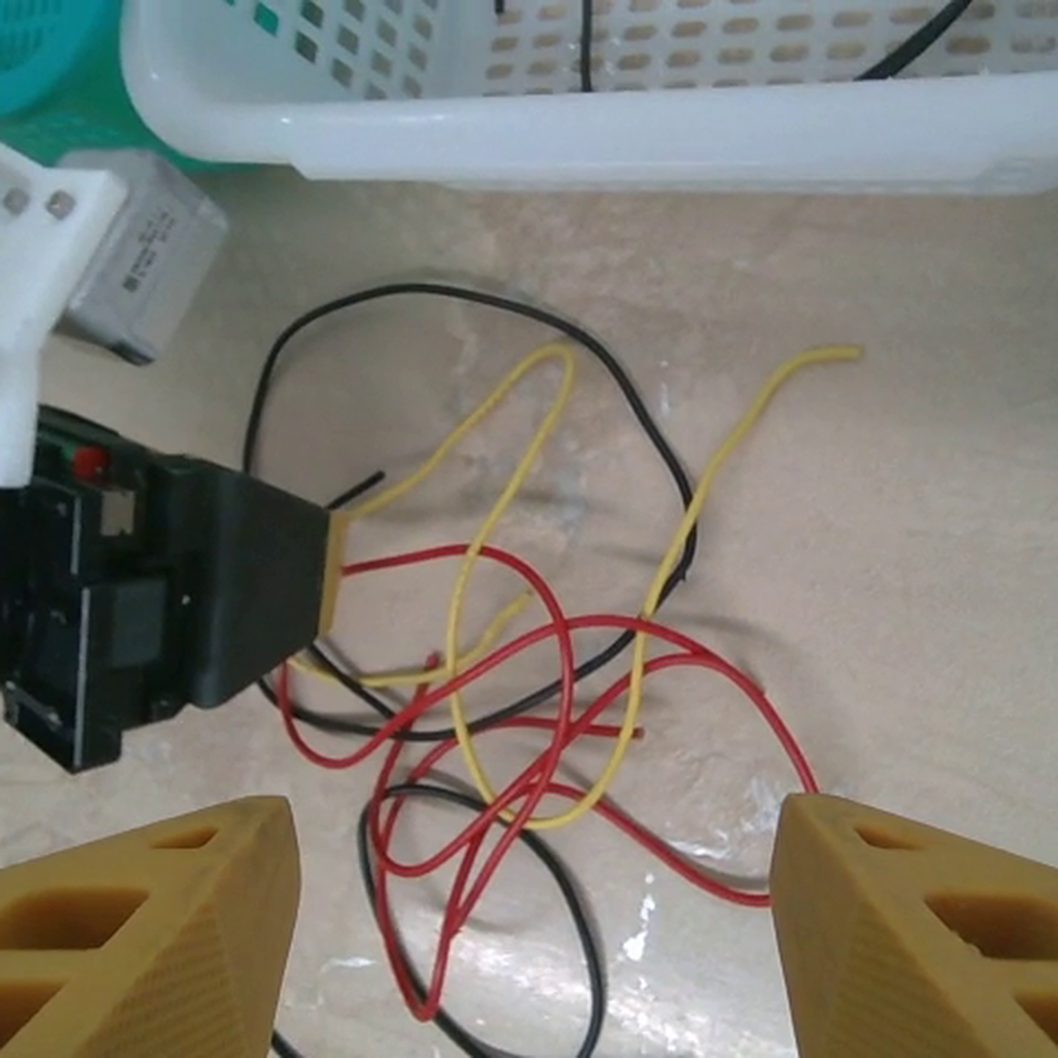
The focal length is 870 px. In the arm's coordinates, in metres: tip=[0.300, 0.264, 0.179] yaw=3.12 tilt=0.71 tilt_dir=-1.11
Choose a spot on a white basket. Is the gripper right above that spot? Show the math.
White basket: at (318, 56)
Where the gripper would land: (754, 722)
Gap right in the image ≈ -0.109 m
Gap up in the image ≈ 0.192 m
Image right, in the arm's axes = (cos(yaw), sin(yaw)) = (cos(3.12), sin(3.12)) = (-1.000, 0.022)
Image up, in the arm's axes = (-sin(yaw), cos(yaw)) = (-0.022, -1.000)
Move = gap right × image right + gap up × image up = -0.109 × (-1.000, 0.022) + 0.192 × (-0.022, -1.000) = (0.105, -0.194) m
New position = tip + move = (0.300, 0.264) + (0.105, -0.194) = (0.405, 0.070) m
Length of the move = √(0.105² + (-0.194)²) = 0.221 m
Lined up (within 0.02 m)? 0.221 ≥ 0.02, so no
